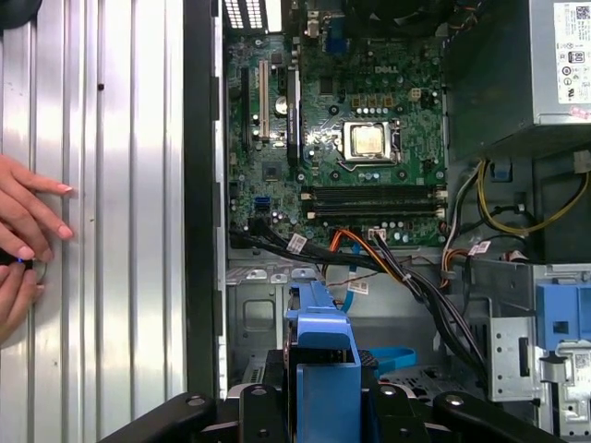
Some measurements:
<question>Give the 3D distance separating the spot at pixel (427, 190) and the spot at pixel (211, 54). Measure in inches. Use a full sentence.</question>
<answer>The distance of the spot at pixel (427, 190) from the spot at pixel (211, 54) is about 10.7 inches.</answer>
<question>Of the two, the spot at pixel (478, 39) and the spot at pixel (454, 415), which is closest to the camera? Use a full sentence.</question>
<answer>Of the spot at pixel (478, 39) and the spot at pixel (454, 415), the camera is closer to the spot at pixel (454, 415).</answer>
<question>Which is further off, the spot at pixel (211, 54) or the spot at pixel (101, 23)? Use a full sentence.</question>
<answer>Between the spot at pixel (211, 54) and the spot at pixel (101, 23), the object deeper in the scene is the spot at pixel (101, 23).</answer>
